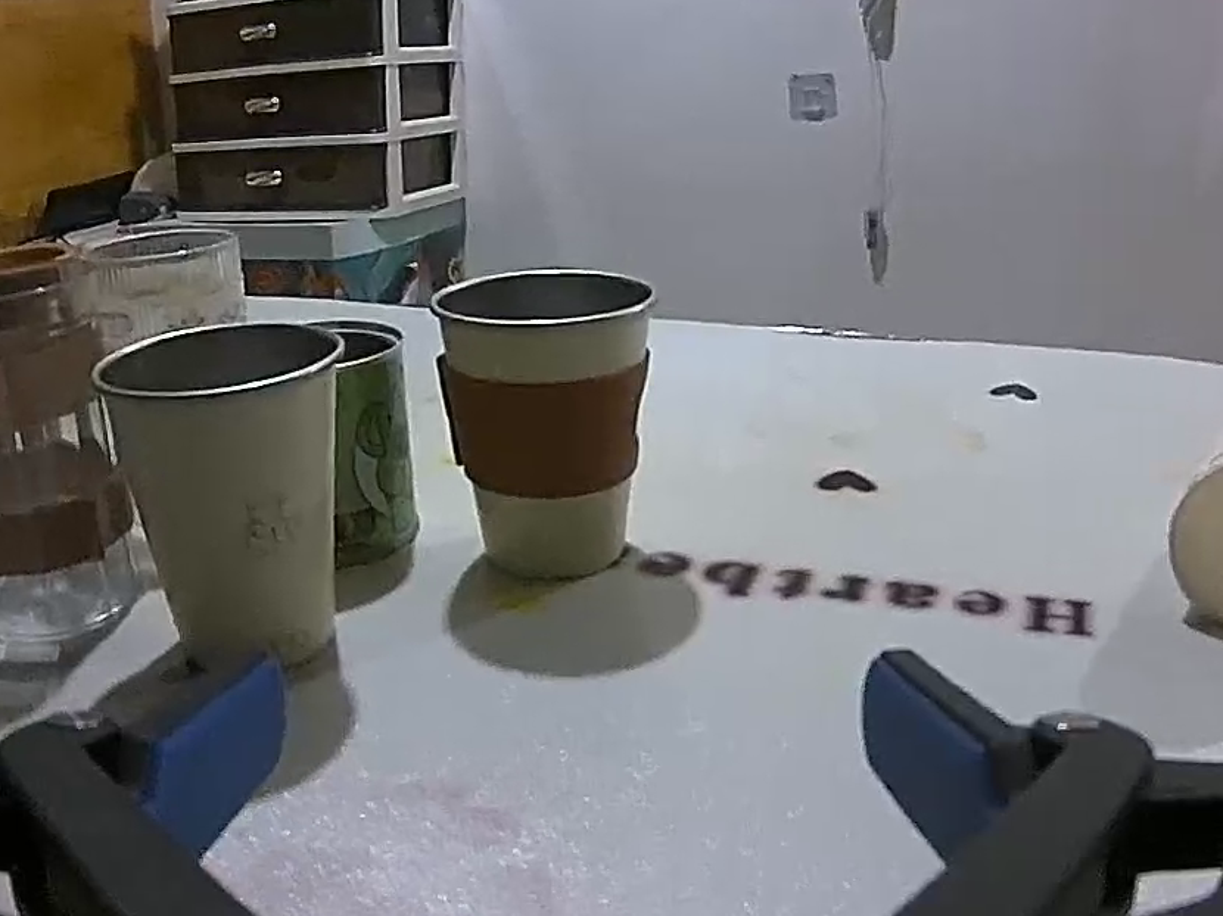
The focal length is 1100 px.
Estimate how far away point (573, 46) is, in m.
1.362
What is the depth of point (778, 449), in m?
0.537
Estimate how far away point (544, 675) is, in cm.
35.2
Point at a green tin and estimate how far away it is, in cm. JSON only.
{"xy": [373, 464], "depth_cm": 42.7}
